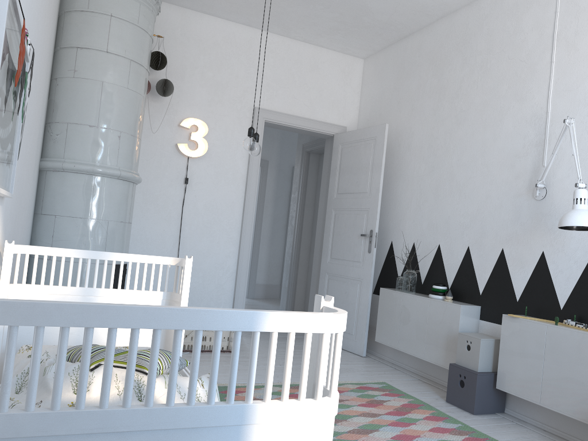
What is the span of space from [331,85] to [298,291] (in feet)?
8.18

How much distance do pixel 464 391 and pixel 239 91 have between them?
3220 mm

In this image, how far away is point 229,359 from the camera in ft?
12.7

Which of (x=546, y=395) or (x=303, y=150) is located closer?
(x=546, y=395)

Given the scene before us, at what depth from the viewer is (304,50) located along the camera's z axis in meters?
5.08

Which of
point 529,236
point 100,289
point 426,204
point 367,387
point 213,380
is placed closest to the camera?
point 213,380

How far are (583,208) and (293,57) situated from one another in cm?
323

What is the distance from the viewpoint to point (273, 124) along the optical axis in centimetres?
499

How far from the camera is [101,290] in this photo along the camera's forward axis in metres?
2.00

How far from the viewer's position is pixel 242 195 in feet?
15.8

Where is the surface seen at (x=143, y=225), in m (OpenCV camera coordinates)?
(-1.31, 0.01, 4.45)

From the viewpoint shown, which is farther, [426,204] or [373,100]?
[373,100]

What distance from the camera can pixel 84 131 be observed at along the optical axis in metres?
3.63

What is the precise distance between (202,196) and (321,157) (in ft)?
6.84

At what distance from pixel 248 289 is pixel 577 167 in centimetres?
576

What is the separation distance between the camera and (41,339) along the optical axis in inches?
26.7

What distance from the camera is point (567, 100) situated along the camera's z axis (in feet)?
10.1

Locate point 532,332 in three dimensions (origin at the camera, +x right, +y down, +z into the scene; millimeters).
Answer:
(1369, 617, 2922)

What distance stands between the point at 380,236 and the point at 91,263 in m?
2.50

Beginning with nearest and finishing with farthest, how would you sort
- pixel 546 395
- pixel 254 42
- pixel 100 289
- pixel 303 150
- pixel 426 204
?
1. pixel 100 289
2. pixel 546 395
3. pixel 426 204
4. pixel 254 42
5. pixel 303 150

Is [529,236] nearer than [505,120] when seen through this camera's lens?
Yes

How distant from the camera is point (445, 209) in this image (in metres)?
3.96

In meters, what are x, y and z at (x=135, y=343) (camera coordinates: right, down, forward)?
(-0.23, 0.17, 0.72)
